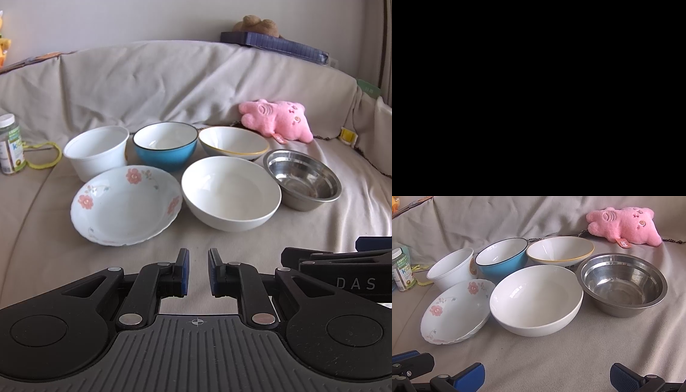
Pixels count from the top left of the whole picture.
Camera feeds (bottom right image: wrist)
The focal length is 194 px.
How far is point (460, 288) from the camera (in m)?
0.432
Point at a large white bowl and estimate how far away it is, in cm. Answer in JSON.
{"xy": [536, 300], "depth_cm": 38.7}
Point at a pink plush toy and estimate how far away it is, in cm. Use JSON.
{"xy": [623, 226], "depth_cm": 51.1}
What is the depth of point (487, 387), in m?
0.280
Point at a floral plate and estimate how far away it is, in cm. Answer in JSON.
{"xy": [456, 311], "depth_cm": 41.2}
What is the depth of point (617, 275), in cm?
39.2
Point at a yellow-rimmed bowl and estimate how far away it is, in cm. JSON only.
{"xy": [560, 250], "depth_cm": 46.6}
